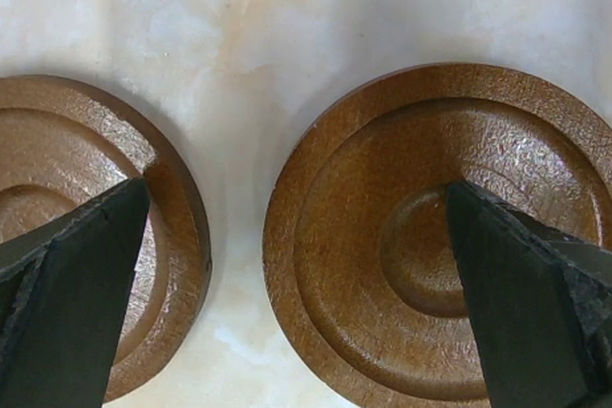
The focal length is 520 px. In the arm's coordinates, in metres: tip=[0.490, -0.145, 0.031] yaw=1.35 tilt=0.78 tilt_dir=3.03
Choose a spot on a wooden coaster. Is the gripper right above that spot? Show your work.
Wooden coaster: at (359, 263)
Where the gripper would land: (296, 195)
Error right in the image ≈ 0.018 m
Error up in the image ≈ -0.021 m
Image right, in the arm's axes = (cos(yaw), sin(yaw)) = (cos(1.35), sin(1.35)) = (0.219, 0.976)
Image up, in the arm's axes = (-sin(yaw), cos(yaw)) = (-0.976, 0.219)
Move = error right * image right + error up * image up = 0.018 * (0.219, 0.976) + (-0.021) * (-0.976, 0.219) = (0.024, 0.013) m
Target = tip + move = (0.490, -0.145) + (0.024, 0.013) = (0.514, -0.132) m
Length of the move = sqrt(0.024^2 + 0.013^2) = 0.027 m
Lined up (within 0.02 m)? 0.027 >= 0.02, so no
